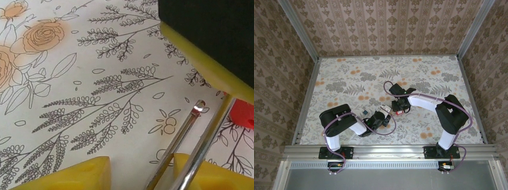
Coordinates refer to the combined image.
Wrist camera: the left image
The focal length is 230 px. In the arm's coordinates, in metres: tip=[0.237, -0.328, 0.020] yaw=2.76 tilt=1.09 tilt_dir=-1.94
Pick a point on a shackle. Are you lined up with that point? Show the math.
Shackle: pixel (203, 144)
Spot straight below the gripper: (140, 170)
Offset right in the image ≈ 0.024 m
Offset up in the image ≈ 0.002 m
Image right, in the arm's axes = (cos(yaw), sin(yaw)) = (cos(2.76), sin(2.76)) = (-0.928, 0.372)
Image up, in the arm's axes = (-sin(yaw), cos(yaw)) = (-0.372, -0.928)
Move = offset right × image right + offset up × image up = 0.024 × (-0.928, 0.372) + 0.002 × (-0.372, -0.928) = (-0.023, 0.007) m
New position = tip + move = (0.237, -0.328) + (-0.023, 0.007) = (0.214, -0.321) m
Distance to move = √((-0.023)² + 0.007²) = 0.024 m
Lined up (within 0.02 m)? 0.024 ≥ 0.02, so no
